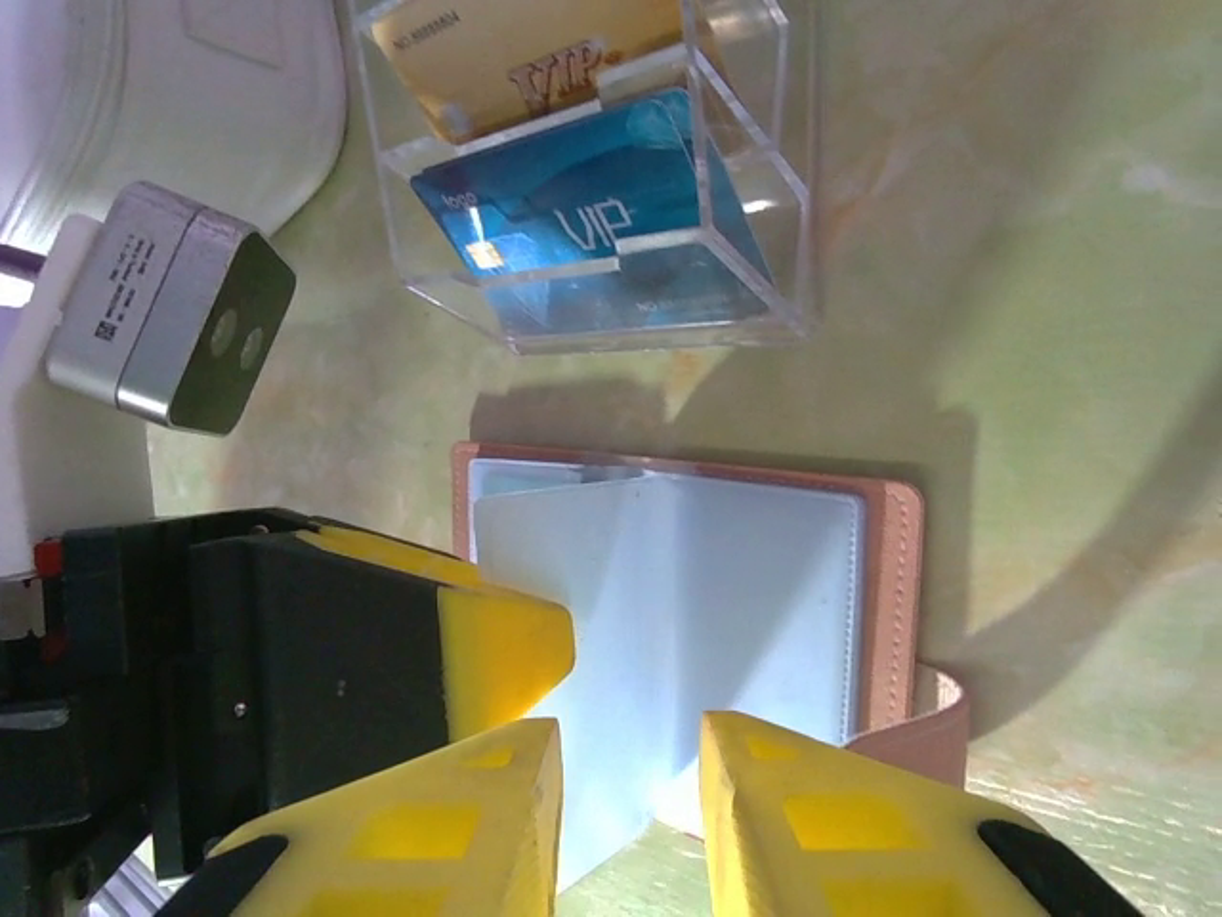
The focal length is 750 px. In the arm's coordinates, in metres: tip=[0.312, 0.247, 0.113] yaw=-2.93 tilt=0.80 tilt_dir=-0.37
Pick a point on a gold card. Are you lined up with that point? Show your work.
Gold card: pixel (518, 58)
Going straight down, the gripper lands at: (902, 611)
Error right in the image ~ -0.072 m
Error up in the image ~ 0.129 m
Image right, in the arm's axes = (cos(yaw), sin(yaw)) = (cos(-2.93), sin(-2.93)) = (-0.978, -0.210)
Image up, in the arm's axes = (-sin(yaw), cos(yaw)) = (0.210, -0.978)
Move = error right * image right + error up * image up = -0.072 * (-0.978, -0.210) + 0.129 * (0.210, -0.978) = (0.098, -0.111) m
New position = tip + move = (0.312, 0.247) + (0.098, -0.111) = (0.410, 0.136) m
Distance to move = sqrt(0.098**2 + (-0.111)**2) = 0.148 m
Lined up (within 0.02 m)? 0.148 >= 0.02, so no
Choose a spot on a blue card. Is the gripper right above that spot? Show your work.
Blue card: pixel (573, 218)
Going straight down, the gripper lands at: (902, 611)
Error right in the image ~ -0.069 m
Error up in the image ~ 0.094 m
Image right, in the arm's axes = (cos(yaw), sin(yaw)) = (cos(-2.93), sin(-2.93)) = (-0.978, -0.210)
Image up, in the arm's axes = (-sin(yaw), cos(yaw)) = (0.210, -0.978)
Move = error right * image right + error up * image up = -0.069 * (-0.978, -0.210) + 0.094 * (0.210, -0.978) = (0.087, -0.077) m
New position = tip + move = (0.312, 0.247) + (0.087, -0.077) = (0.399, 0.170) m
Distance to move = sqrt(0.087**2 + (-0.077)**2) = 0.116 m
Lined up (within 0.02 m)? 0.116 >= 0.02, so no
